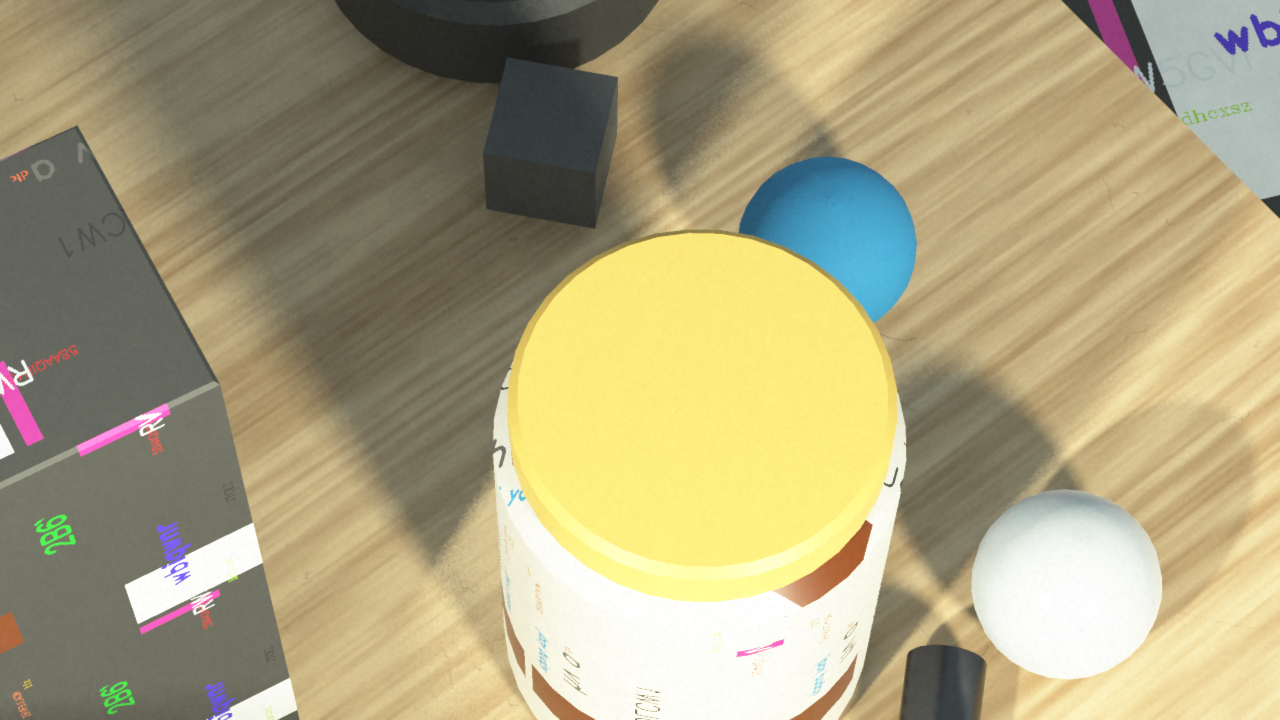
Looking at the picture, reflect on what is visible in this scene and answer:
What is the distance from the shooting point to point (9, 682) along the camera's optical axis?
60.0 cm

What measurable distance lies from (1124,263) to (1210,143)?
36.30 inches

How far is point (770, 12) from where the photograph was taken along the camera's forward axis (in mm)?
809

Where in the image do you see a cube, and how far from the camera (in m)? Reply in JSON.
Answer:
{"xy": [550, 142], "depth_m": 0.759}

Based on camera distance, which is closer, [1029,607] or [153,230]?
[1029,607]

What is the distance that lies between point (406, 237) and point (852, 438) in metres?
0.193

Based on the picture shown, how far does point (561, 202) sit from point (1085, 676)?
0.567ft

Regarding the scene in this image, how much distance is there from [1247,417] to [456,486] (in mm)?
190

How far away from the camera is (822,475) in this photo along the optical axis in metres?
0.615

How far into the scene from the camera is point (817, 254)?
2.407 ft

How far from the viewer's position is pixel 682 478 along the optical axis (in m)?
0.614

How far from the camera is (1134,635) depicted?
2.308 feet

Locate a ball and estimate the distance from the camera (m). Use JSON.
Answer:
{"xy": [840, 226], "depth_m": 0.734}

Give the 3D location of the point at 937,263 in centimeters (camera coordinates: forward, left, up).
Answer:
(77.7, -7.3, 2.4)

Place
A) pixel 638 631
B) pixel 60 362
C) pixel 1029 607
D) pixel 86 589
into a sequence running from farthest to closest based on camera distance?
pixel 1029 607 → pixel 638 631 → pixel 86 589 → pixel 60 362

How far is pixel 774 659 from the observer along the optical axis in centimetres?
64.4

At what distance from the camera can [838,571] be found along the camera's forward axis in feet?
2.054

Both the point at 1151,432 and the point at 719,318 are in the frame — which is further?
the point at 1151,432

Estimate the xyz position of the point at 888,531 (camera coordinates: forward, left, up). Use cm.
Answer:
(64.1, -5.0, -3.5)
